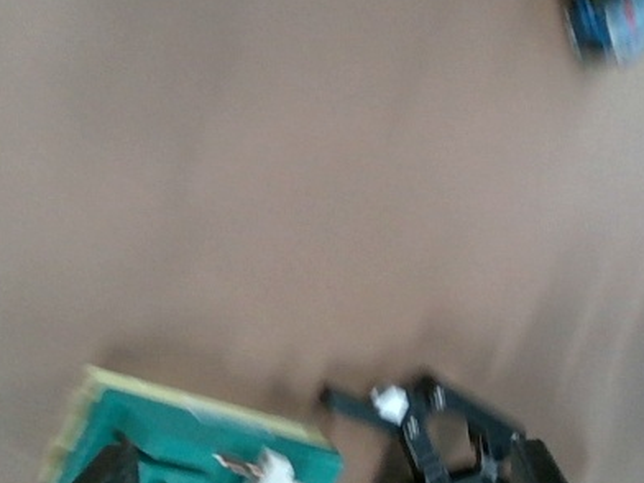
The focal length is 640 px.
Pick the farther one: the point at (516, 388) or the load switch at (191, 473).
The point at (516, 388).
In terms of distance to the camera, which is greater: the point at (383, 411) or the point at (12, 176)?
The point at (383, 411).
Which is closer: the point at (53, 360), the point at (498, 335)?
The point at (53, 360).
How much distance separates the camera from the point at (482, 283)? Round it.
Around 35 centimetres.
Give the depth of the point at (181, 462) relative to the camera. Round it.
Around 25 centimetres.
